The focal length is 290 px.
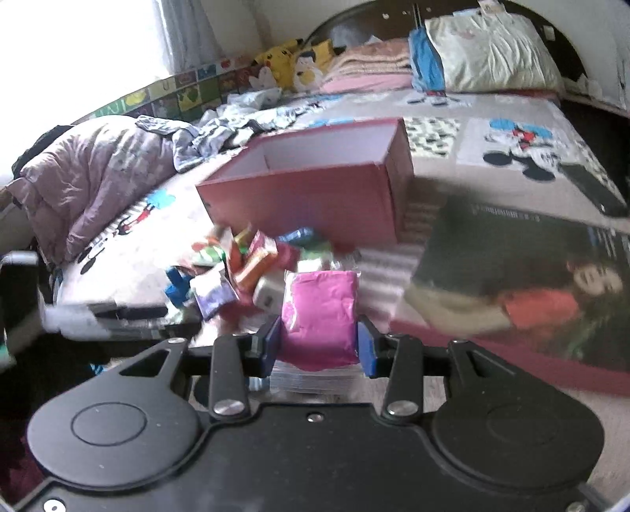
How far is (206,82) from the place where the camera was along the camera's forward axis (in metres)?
1.51

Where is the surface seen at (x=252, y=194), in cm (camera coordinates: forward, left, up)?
(36.6, 8.1, 7.7)

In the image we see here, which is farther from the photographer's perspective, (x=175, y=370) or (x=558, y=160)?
(x=558, y=160)

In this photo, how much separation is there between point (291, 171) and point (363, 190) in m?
0.08

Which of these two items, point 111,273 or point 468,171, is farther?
point 111,273

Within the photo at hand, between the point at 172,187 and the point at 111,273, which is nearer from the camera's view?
the point at 111,273

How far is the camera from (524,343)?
0.561ft

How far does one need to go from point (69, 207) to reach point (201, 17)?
1479 millimetres

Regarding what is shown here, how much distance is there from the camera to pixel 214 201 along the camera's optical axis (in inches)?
15.86

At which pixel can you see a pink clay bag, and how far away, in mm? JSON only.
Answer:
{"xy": [319, 315], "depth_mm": 122}

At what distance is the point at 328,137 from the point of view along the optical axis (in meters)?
0.48

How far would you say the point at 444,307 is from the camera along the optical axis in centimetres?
22.0

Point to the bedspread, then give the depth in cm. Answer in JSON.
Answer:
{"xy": [512, 114], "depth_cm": 66.2}

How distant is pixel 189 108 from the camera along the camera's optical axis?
149.5 centimetres

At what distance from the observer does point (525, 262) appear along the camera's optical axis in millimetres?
228

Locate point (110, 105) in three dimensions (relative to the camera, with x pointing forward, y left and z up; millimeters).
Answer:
(1059, 1038, 748)

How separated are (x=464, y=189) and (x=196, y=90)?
5.572 feet

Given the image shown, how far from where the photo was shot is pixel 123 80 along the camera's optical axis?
110.8cm

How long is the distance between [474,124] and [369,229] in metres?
0.55
